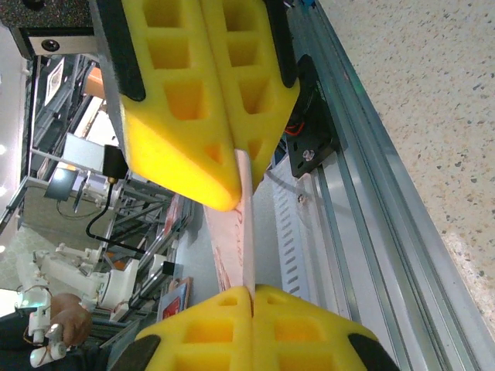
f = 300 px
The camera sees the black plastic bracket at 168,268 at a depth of 27in.
